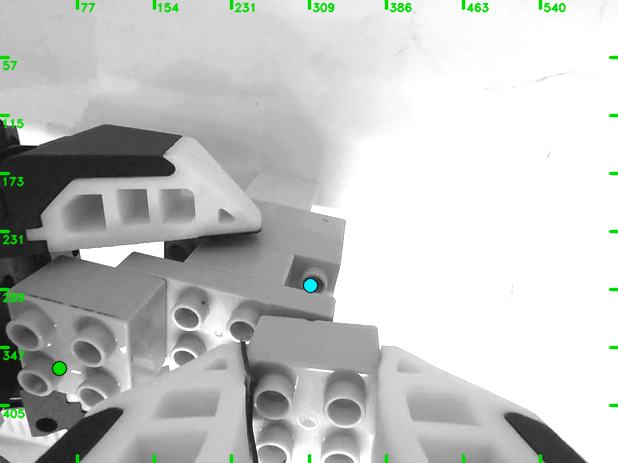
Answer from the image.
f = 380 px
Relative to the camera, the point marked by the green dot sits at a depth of 10.1 cm.
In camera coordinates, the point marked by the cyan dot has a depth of 12.6 cm.
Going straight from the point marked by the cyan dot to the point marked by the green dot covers 7.5 cm.
